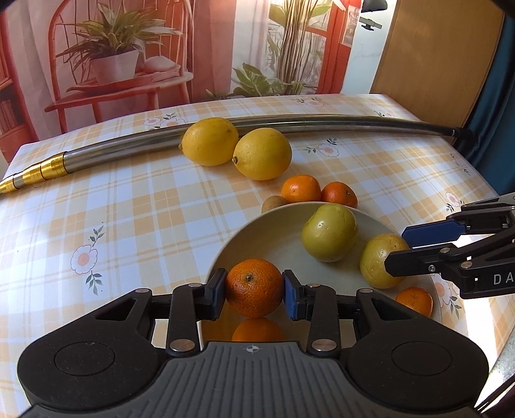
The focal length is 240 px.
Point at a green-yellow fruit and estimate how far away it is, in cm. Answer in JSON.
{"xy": [330, 236], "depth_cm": 17.3}
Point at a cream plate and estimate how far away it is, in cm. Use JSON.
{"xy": [277, 238], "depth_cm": 20.2}
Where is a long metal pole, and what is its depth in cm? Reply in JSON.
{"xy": [322, 124], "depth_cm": 32.4}
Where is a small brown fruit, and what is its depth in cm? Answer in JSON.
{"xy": [274, 204], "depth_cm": 21.5}
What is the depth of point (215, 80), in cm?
61.9
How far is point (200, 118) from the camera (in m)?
0.346
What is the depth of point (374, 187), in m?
0.278
